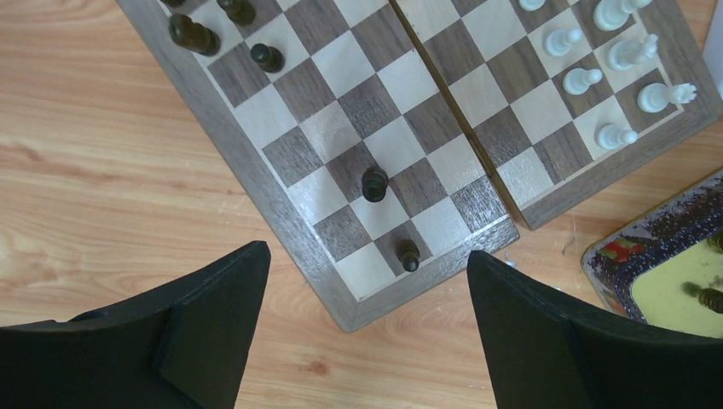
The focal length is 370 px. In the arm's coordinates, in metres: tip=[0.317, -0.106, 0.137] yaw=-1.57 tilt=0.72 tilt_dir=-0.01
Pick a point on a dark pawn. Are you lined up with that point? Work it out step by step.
Dark pawn: at (192, 36)
Spot straight below the gripper: (368, 213)
Gap right in the picture ≈ -0.098 m
Gap up in the picture ≈ 0.103 m
Picture right, in the arm's axes = (cos(yaw), sin(yaw)) = (cos(-1.57), sin(-1.57)) = (0.001, -1.000)
Picture up, in the arm's axes = (-sin(yaw), cos(yaw)) = (1.000, 0.001)
Move = gap right * picture right + gap up * picture up = -0.098 * (0.001, -1.000) + 0.103 * (1.000, 0.001) = (0.103, 0.098) m
Target = tip + move = (0.317, -0.106) + (0.103, 0.098) = (0.420, -0.008) m
Length of the move = sqrt(0.103^2 + 0.098^2) = 0.142 m
Lined up (within 0.02 m)? 0.142 >= 0.02, so no
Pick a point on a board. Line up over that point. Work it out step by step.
Board: at (325, 119)
Spot straight below the gripper: (368, 213)
Gap right in the picture ≈ -0.029 m
Gap up in the picture ≈ 0.061 m
Picture right, in the arm's axes = (cos(yaw), sin(yaw)) = (cos(-1.57), sin(-1.57)) = (0.001, -1.000)
Picture up, in the arm's axes = (-sin(yaw), cos(yaw)) = (1.000, 0.001)
Move = gap right * picture right + gap up * picture up = -0.029 * (0.001, -1.000) + 0.061 * (1.000, 0.001) = (0.061, 0.029) m
Target = tip + move = (0.317, -0.106) + (0.061, 0.029) = (0.378, -0.077) m
Length of the move = sqrt(0.061^2 + 0.029^2) = 0.068 m
Lined up before the move (within 0.02 m)? 0.068 >= 0.02, so no
